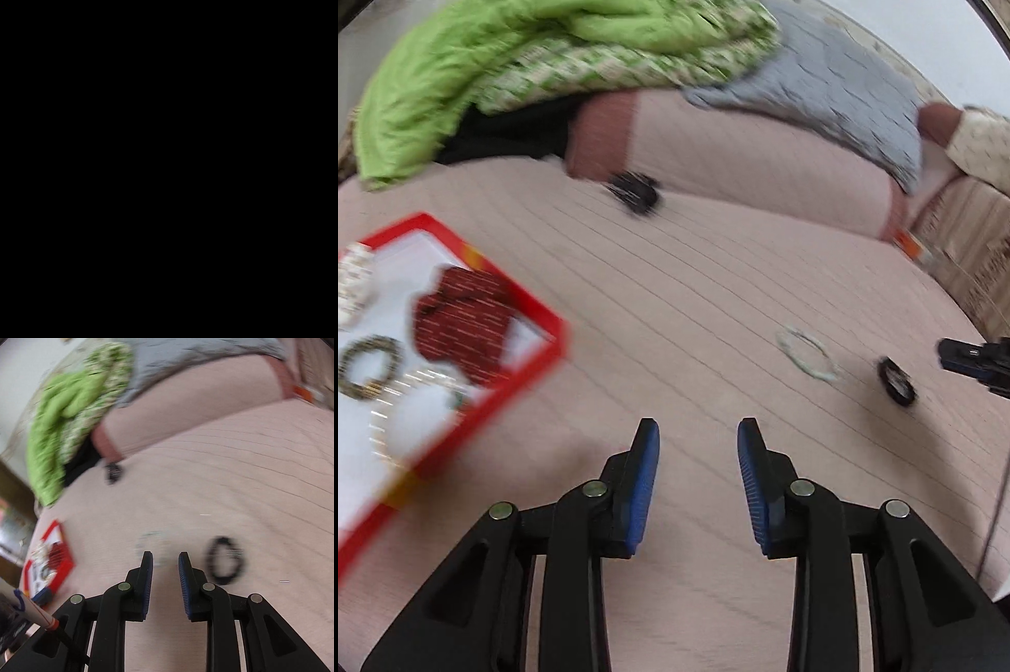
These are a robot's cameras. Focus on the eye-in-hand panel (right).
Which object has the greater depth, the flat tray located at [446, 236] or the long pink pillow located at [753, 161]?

The long pink pillow

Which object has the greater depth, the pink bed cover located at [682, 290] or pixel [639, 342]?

The pink bed cover located at [682, 290]

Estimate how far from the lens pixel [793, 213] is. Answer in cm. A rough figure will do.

59 cm

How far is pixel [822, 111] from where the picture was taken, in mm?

466 mm

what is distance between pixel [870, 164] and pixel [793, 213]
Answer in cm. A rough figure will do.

28 cm

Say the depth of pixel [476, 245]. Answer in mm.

272 mm

